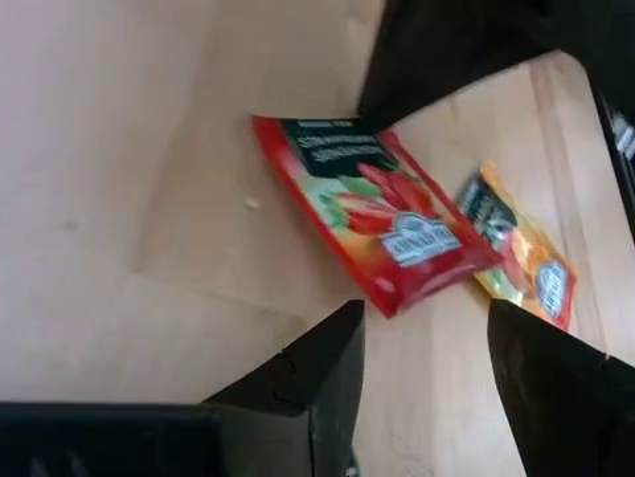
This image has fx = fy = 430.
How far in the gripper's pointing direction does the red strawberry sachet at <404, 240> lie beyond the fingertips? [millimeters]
about 32 millimeters
